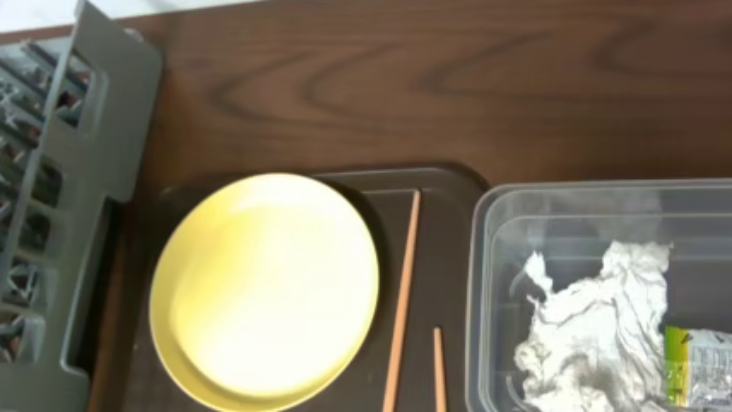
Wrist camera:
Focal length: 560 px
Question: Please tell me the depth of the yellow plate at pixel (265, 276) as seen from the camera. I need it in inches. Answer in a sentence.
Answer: The yellow plate at pixel (265, 276) has a depth from the camera of 17.1 inches.

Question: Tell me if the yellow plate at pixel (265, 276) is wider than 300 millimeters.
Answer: No

